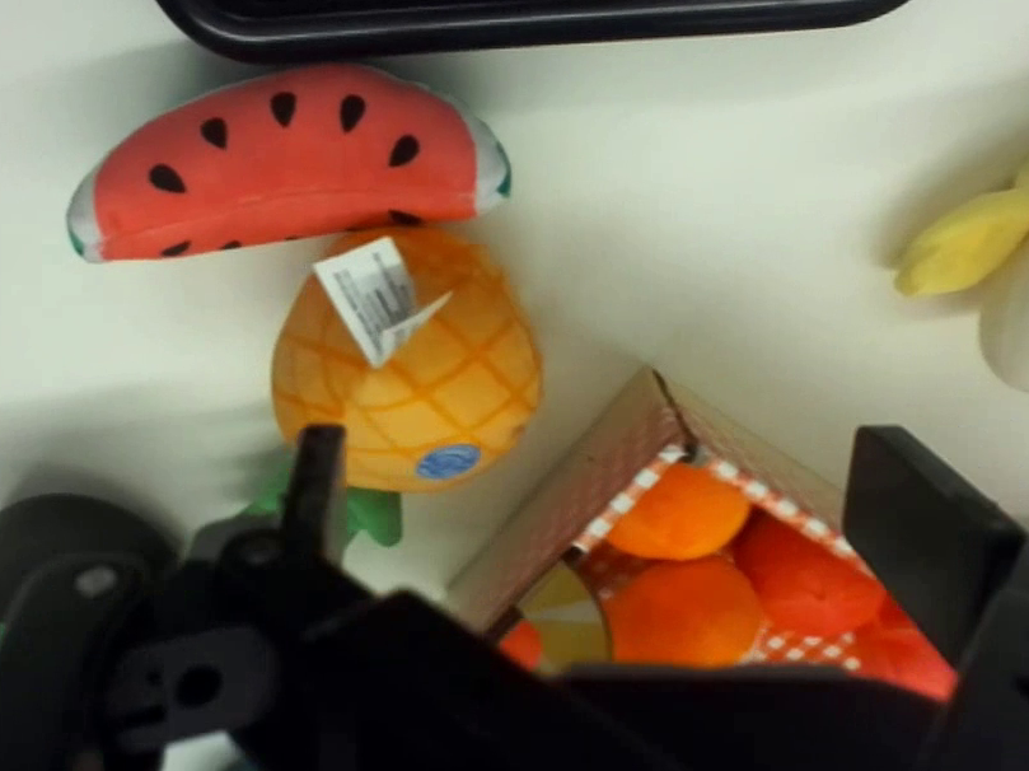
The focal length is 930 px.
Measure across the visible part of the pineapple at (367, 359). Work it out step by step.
Real size ≈ 8.5 cm
Edges: (271, 359), (542, 359)
Apparent size = 542 - 271 = 271 px
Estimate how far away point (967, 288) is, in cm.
32.7
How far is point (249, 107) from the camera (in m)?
0.28
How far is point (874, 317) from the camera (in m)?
0.34
